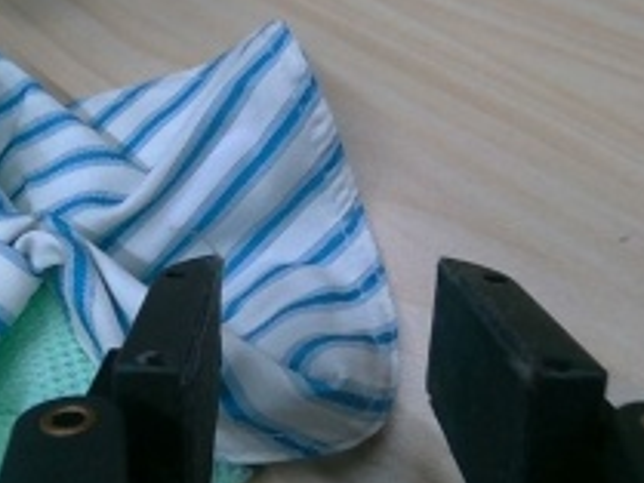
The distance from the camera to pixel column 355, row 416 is 5.0 in.
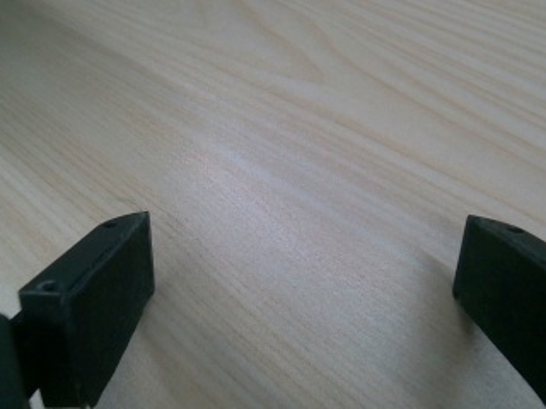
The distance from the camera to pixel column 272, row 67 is 5.6 in.
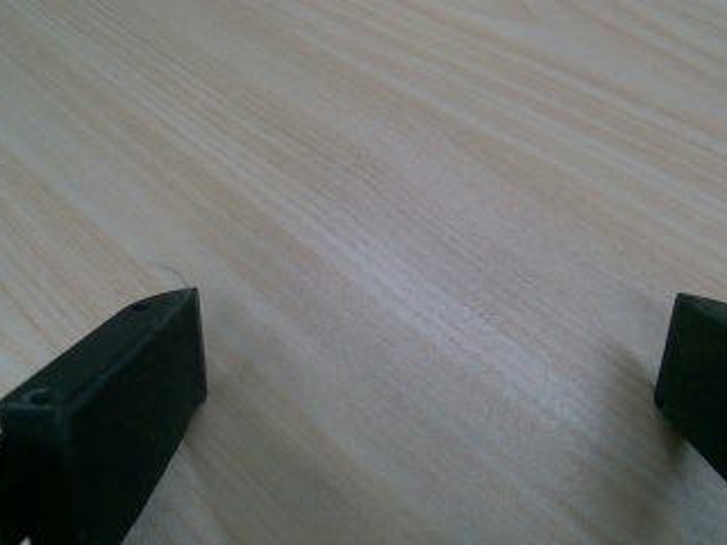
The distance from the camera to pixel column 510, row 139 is 5.0 in.
